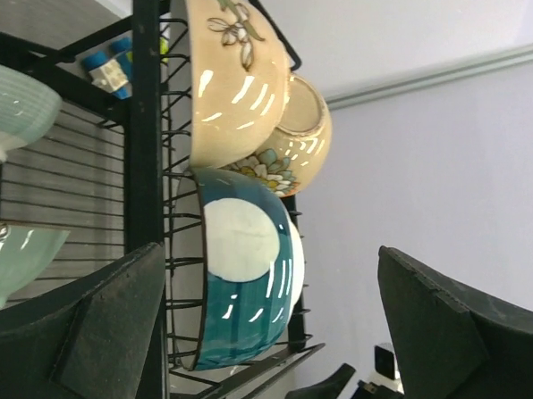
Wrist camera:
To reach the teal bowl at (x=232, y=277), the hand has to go left.
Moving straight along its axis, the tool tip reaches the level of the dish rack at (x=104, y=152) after 273 millimeters.
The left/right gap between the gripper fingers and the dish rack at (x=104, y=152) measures 212 millimeters to the left.
